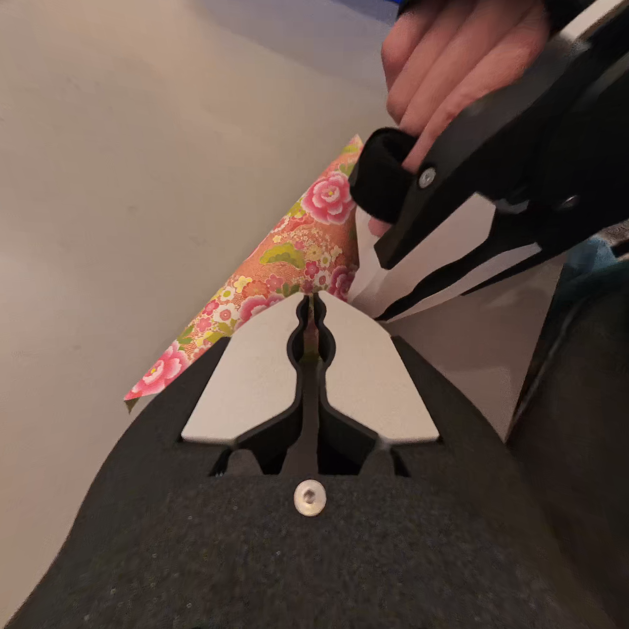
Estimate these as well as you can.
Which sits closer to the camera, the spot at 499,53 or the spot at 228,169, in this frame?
Looking at the spot at 499,53 and the spot at 228,169, the camera sits closer to the spot at 499,53.
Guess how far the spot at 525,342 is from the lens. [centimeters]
The spot at 525,342 has a depth from the camera of 16.9 centimeters.
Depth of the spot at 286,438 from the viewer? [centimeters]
The spot at 286,438 has a depth from the camera of 7.2 centimeters.
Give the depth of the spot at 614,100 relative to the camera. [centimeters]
The camera depth at the spot at 614,100 is 6.0 centimeters.
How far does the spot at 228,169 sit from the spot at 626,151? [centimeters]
The spot at 626,151 and the spot at 228,169 are 19.9 centimeters apart.
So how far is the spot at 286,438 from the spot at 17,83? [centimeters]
Measured in 3D, the distance from the spot at 286,438 to the spot at 17,83 is 32.7 centimeters.
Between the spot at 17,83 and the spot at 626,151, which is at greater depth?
Comparing the spot at 17,83 with the spot at 626,151, the object at greater depth is the spot at 17,83.
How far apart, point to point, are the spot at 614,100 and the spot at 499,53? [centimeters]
The distance from the spot at 614,100 to the spot at 499,53 is 4.3 centimeters.
